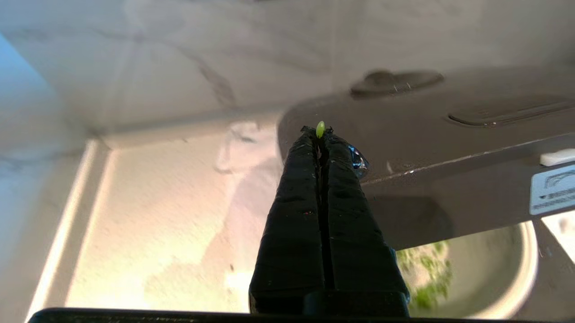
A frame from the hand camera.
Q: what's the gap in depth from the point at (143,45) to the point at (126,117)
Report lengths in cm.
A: 10.4 cm behind.
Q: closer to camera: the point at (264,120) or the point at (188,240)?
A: The point at (188,240) is closer.
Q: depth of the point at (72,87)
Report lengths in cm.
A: Around 47.1 cm.
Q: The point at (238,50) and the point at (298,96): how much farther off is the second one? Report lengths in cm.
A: 10.1 cm, approximately.
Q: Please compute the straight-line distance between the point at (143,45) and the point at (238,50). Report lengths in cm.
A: About 14.1 cm.
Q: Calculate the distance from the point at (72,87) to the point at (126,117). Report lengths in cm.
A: They're about 9.3 cm apart.
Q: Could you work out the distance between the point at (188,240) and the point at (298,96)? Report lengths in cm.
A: 33.2 cm
